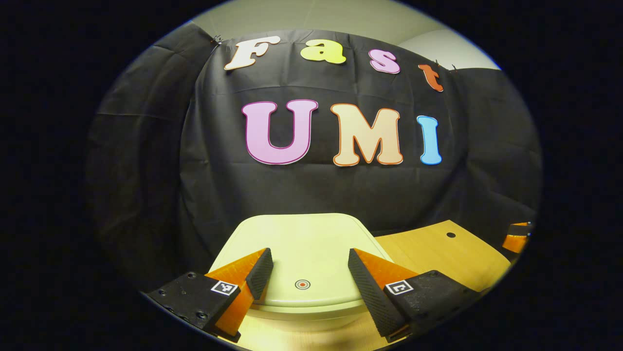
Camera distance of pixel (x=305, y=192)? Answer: 62.6 cm
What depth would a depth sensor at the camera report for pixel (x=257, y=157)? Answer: 58.6 cm
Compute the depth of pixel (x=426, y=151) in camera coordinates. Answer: 60.5 cm
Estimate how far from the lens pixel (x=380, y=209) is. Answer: 65.9 cm
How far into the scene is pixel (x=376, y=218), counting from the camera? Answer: 66.8 cm
